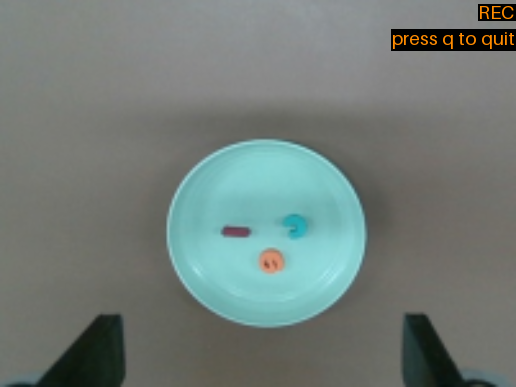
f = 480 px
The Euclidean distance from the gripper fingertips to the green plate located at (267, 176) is 31.6cm.
